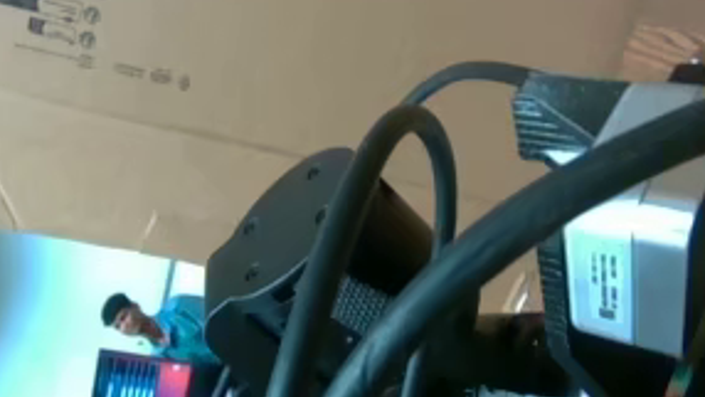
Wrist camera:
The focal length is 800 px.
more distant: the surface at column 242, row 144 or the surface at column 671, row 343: the surface at column 242, row 144
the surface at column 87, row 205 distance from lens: 82 centimetres
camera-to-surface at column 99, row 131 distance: 80 centimetres
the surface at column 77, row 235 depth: 82 centimetres
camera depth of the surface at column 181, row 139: 82 centimetres
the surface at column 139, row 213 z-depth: 83 centimetres
